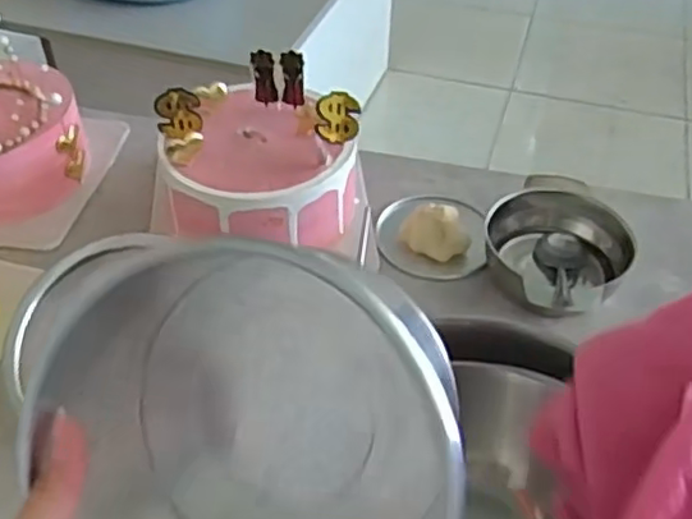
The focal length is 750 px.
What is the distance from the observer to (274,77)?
2.270ft

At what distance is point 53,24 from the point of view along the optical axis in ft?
3.846

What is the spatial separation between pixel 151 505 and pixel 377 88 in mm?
1614

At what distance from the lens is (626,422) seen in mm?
280

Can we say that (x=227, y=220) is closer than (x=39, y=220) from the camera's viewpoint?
Yes

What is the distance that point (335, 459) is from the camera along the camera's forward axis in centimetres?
31.9

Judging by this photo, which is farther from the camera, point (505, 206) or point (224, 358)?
point (505, 206)

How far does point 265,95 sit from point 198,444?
44.4 centimetres

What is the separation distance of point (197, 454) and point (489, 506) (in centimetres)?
20.6

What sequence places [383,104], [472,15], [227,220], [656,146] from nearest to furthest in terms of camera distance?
[227,220], [656,146], [383,104], [472,15]

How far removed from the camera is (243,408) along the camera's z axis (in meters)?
0.328

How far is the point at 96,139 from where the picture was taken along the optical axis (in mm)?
806

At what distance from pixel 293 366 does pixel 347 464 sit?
4.7 cm

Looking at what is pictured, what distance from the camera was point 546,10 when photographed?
206.5cm

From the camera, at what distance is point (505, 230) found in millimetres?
673

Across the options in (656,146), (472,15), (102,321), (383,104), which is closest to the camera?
(102,321)

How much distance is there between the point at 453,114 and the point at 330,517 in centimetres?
152.7

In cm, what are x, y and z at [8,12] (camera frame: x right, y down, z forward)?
(-51.7, -37.9, 113.8)

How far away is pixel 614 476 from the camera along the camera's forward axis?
0.273 m

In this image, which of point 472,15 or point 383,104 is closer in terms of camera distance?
point 383,104

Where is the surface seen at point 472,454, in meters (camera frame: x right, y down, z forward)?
(0.078, 0.119, 0.462)

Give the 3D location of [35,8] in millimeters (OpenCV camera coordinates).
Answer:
(-485, -392, 1161)

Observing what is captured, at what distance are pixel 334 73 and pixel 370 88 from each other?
20.4cm
